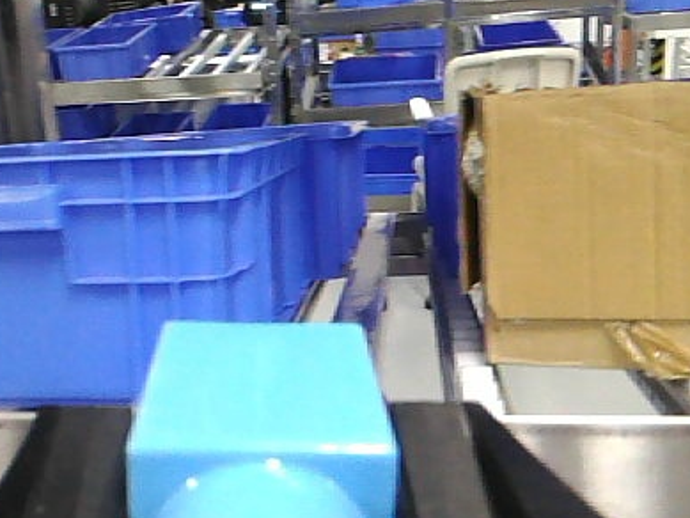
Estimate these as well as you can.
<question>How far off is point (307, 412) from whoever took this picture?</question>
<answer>9.9 centimetres.</answer>
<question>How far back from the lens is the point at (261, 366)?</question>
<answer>10.8 centimetres.</answer>
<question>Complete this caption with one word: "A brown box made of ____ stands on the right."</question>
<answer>Cardboard</answer>
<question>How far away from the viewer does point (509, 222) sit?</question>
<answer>59.4 centimetres.</answer>
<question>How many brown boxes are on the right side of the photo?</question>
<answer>There is one brown box on the right.</answer>
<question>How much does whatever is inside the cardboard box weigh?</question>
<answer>Can't tell from the photo.</answer>
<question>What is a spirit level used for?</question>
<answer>It is used to check whether a surface is perfectly horizontal or vertical.</answer>
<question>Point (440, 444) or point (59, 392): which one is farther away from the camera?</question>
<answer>Point (59, 392).</answer>
